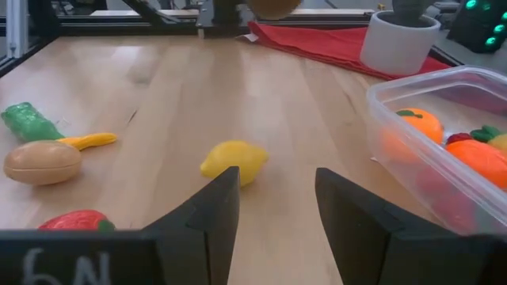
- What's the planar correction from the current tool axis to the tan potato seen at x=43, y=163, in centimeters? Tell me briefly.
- It's 19.1cm to the left and 4.0cm down.
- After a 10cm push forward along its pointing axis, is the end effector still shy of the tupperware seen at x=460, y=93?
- yes
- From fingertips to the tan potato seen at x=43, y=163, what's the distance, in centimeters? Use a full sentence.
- Right now, the tan potato seen at x=43, y=163 is 22.1cm from the gripper tips.
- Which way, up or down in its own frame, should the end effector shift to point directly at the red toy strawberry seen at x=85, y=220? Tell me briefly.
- Move the gripper down.
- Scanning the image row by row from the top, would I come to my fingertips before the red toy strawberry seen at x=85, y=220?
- Yes.
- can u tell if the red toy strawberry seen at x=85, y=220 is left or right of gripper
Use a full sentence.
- The red toy strawberry seen at x=85, y=220 lies to the gripper's left.
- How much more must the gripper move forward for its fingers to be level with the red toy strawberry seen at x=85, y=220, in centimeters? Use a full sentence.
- The gripper's remaining advance to be level with the red toy strawberry seen at x=85, y=220 is 4.5cm.
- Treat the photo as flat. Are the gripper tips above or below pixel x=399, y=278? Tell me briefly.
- The gripper tips appear above pixel x=399, y=278 in the photo.
